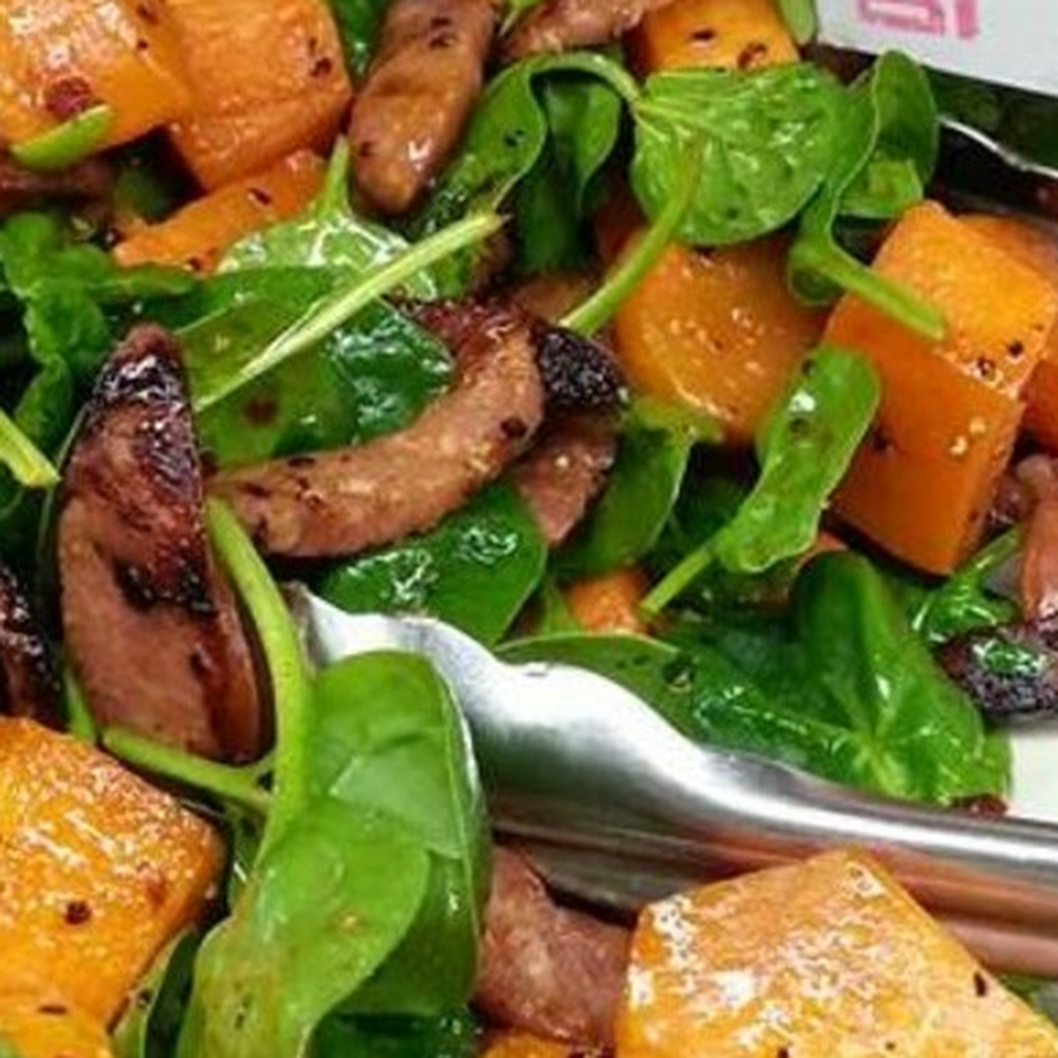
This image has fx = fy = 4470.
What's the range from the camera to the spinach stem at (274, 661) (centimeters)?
Around 49 centimetres.
